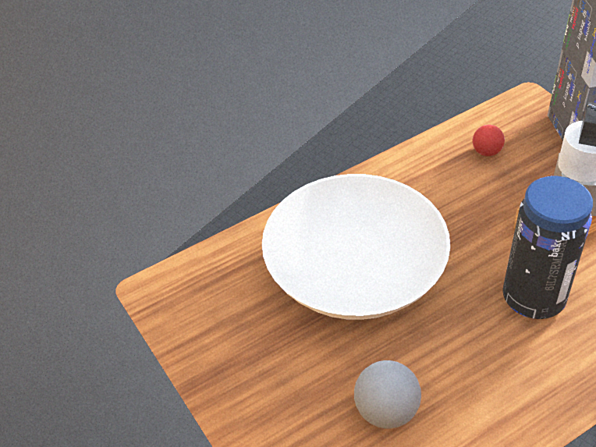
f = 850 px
The ball at (488,140) and the point at (51,101) sit about 176.2cm from each other.
The point at (143,333) and the cylinder at (582,157) sit about 44.5cm from each other.
The point at (344,279) and the point at (382,427) sit about 17.4cm from each other.
The point at (560,436) and the point at (171,318) sit about 37.0cm from each other.
The cylinder at (582,157) appears at a camera distance of 79.6cm.
The z-distance from the camera to the ball at (488,140) is 92.7cm.
Relative to the camera, the point at (143,333) sits at a depth of 81.3cm.
